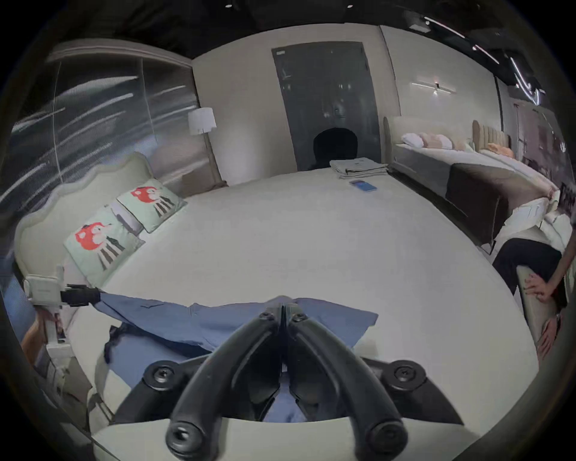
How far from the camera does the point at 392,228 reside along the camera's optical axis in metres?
0.438

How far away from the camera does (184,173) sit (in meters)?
1.915

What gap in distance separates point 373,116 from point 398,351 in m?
3.008

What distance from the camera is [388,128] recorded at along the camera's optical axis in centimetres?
200.8

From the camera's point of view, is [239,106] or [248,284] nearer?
[248,284]

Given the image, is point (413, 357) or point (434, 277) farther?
point (434, 277)

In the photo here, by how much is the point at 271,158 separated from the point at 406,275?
2.703 m

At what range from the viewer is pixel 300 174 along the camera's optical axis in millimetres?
1120

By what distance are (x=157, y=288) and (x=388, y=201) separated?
2.807ft

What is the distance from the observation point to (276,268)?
0.404 m

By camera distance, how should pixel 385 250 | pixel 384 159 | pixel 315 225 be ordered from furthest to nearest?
pixel 384 159
pixel 315 225
pixel 385 250

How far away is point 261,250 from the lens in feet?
1.566

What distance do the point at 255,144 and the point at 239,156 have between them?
0.342m

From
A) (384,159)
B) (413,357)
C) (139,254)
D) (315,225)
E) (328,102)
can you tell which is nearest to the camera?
(413,357)

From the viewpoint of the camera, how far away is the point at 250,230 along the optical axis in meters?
0.595

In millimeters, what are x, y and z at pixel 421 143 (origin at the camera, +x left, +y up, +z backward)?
(-1845, 1217, -1669)

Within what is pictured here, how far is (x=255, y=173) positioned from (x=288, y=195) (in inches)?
86.54

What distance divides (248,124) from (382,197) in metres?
2.526

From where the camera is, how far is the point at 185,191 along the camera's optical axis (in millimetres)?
1907

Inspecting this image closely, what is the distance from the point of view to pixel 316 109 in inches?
84.58

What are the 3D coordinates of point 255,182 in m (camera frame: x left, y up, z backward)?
(0.237, 0.358, -1.195)

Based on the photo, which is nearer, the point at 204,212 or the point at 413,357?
the point at 413,357

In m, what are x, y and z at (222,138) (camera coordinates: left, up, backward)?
(1.103, 1.556, -2.451)
